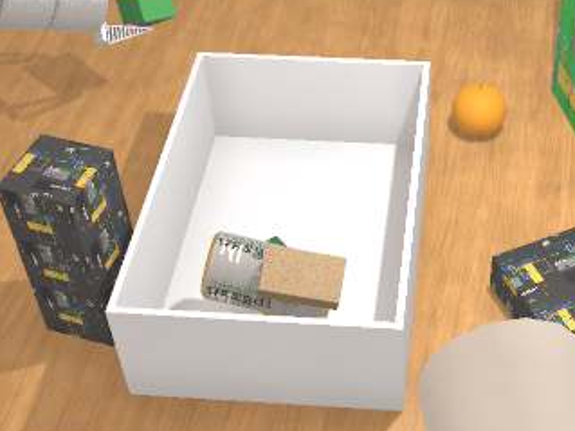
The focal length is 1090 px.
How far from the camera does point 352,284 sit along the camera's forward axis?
113.0 centimetres

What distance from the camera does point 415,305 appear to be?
43.55 inches

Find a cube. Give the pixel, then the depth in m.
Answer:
(145, 2), 1.228 m

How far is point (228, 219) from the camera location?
3.982 feet

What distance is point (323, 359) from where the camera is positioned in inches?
38.53

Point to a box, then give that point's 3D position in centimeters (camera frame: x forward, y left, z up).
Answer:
(301, 276), at (97.9, -1.3, -5.5)

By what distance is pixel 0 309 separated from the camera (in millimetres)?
1151

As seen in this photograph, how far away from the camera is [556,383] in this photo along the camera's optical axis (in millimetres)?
306

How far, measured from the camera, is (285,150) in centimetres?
128.7

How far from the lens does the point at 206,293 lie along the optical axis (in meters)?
1.04
